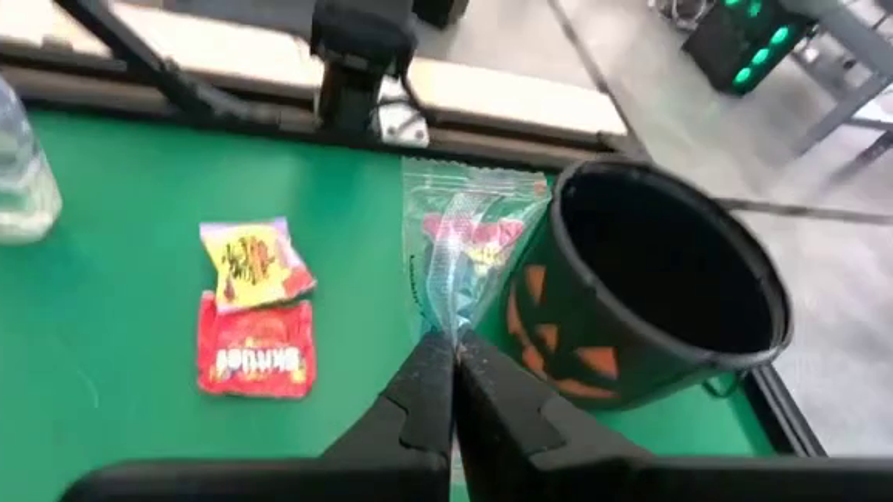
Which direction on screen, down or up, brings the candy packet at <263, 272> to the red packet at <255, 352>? down
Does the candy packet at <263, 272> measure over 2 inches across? Yes
